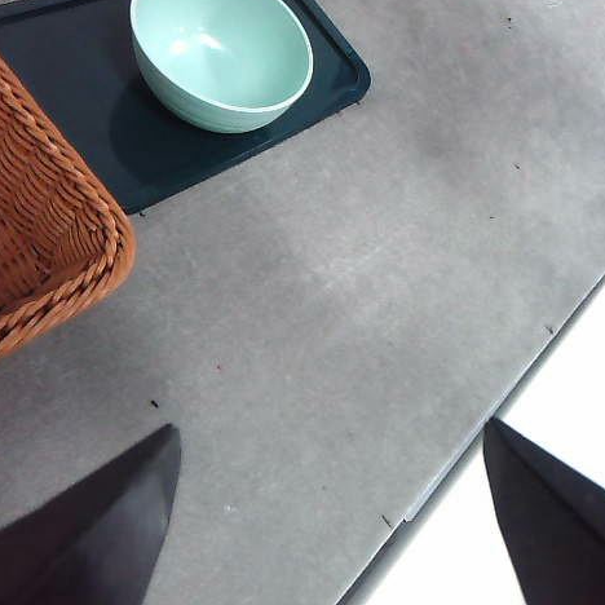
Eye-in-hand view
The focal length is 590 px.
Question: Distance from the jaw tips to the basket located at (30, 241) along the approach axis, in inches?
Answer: About 8.5 in.

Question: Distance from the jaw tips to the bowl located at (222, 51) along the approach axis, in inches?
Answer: About 14.7 in.

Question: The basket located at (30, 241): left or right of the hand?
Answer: Left.

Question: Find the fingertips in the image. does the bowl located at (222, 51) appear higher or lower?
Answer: Higher.

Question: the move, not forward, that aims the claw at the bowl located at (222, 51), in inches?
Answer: Left by 3.3 in, up by 3.5 in.

